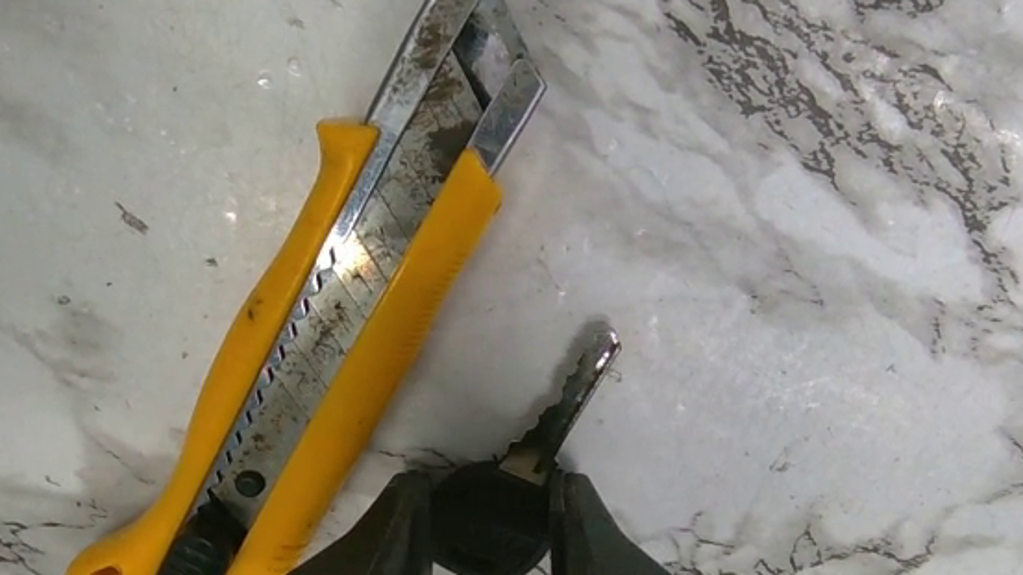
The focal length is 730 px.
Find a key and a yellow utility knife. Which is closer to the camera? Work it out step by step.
Key: at (493, 537), depth ≈ 15.0 cm
Yellow utility knife: at (328, 333), depth ≈ 11.9 cm
Comparison: 11.9 < 15.0
Closer to the camera: yellow utility knife
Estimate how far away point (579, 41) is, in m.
0.111
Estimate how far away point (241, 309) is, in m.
0.122
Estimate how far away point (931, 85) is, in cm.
11.4
